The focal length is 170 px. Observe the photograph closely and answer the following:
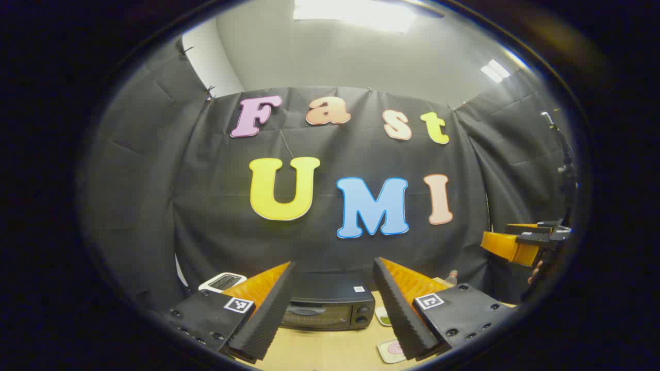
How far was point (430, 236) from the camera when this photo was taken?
2.471 ft

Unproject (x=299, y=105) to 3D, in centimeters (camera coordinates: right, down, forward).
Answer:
(-19.5, -60.4, 90.8)

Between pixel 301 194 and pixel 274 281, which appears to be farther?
pixel 301 194

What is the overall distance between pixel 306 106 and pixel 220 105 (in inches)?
25.33

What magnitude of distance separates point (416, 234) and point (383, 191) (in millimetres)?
318

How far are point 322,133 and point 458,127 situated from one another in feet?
3.619

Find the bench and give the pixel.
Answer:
(330,351)

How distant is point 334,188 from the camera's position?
78.3cm

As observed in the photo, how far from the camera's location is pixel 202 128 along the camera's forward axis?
0.759 meters

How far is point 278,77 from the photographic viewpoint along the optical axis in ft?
6.084

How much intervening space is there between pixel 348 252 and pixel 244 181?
2.109 feet

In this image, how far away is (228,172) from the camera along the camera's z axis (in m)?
0.746

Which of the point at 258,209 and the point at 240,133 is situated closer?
the point at 258,209

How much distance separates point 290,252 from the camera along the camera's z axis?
0.698 metres

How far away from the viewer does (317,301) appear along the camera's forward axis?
36.6 centimetres

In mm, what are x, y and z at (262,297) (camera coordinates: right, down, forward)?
(-43, 78, 77)

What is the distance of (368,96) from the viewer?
0.948 m

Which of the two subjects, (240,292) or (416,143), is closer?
(240,292)
